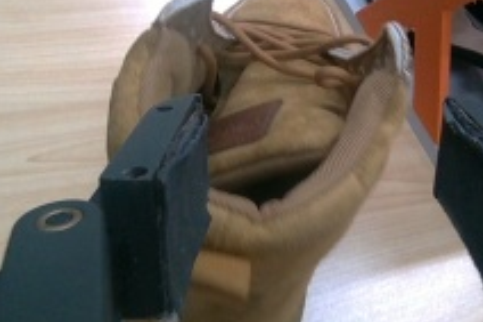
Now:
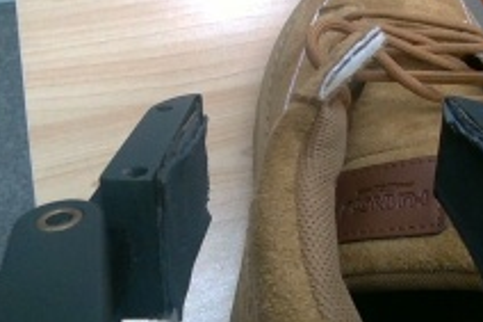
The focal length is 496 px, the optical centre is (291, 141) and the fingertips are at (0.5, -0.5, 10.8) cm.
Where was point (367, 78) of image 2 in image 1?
[243, 61]
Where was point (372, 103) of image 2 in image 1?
[246, 82]
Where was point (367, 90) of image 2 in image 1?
[245, 72]
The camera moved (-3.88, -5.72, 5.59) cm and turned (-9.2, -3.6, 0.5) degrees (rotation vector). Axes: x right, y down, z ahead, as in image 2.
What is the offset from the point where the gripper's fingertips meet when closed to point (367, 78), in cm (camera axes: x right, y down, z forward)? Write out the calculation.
Match in image 1: (243, 61)
Lens distortion: small
With the camera's turn undone = (243, 61) rotated by (9.2, 3.6, -0.5) degrees = (272, -23)
Parallax in y = -23 - 78 = -101 px
Pixels from centre = -23 - 141 = -164 px
Depth = (focal length · move down - pixels from centre · move ahead) / parallax = (496 · (-5.72) - (-164) · 5.59) / (-101) = (-2837.12 - (-916.76)) / (-101) = -1920.36 / (-101) = 19.0 cm
Right of the camera = (x - centre x) · depth / focal length = (367 - 291) · 19.0 / 496 = 2.9 cm
Down from the camera = (y - centre y) · depth / focal length = (78 - 141) · 19.0 / 496 = -2.4 cm
Offset = (right, down, depth) - fingertips = (2.9, -2.4, 19.0) - (0.5, -0.5, 10.8) = (2.4, -1.9, 8.2) cm
Between the fingers? no
